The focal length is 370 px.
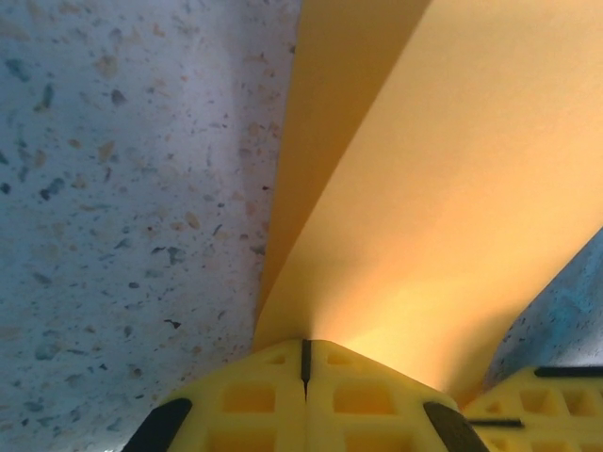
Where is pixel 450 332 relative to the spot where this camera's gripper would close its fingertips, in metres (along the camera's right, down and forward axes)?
(0.047, 0.000, 0.025)

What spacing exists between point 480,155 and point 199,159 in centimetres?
6.4

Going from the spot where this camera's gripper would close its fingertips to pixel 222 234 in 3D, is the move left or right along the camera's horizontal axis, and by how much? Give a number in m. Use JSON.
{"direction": "left", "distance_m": 0.017}

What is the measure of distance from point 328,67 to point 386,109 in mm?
14

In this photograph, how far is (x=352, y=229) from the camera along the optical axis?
0.266ft

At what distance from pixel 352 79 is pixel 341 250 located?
0.036 meters

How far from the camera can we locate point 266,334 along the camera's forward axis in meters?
0.086

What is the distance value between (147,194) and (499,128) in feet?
0.257

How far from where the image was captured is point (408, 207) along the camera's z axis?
85mm

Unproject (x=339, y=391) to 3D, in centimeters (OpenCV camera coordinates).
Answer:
(0.7, 3.0, 6.7)

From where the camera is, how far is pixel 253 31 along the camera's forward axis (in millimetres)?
63

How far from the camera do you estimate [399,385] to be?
66 millimetres

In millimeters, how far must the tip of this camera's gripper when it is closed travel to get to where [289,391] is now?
29

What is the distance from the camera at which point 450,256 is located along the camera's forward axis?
3.92 inches

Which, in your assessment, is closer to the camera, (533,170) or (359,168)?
(359,168)

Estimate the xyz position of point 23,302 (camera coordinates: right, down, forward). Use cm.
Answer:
(-4.6, 1.3, 6.0)

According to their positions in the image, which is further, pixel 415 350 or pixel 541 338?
pixel 541 338

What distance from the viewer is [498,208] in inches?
3.90

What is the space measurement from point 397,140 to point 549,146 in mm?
50

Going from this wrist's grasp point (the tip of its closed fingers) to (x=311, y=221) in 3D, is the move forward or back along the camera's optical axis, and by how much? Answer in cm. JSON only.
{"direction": "back", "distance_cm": 1.7}

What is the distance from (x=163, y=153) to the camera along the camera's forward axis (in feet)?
0.206

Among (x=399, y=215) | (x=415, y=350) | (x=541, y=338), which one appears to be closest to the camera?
(x=399, y=215)

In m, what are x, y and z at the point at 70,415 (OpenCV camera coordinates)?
(-0.045, 0.037, 0.071)

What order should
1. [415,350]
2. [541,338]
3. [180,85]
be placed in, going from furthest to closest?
[541,338]
[415,350]
[180,85]

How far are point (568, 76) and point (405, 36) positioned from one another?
5.0cm

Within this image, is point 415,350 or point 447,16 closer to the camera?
point 447,16

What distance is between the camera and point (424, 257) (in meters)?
0.095
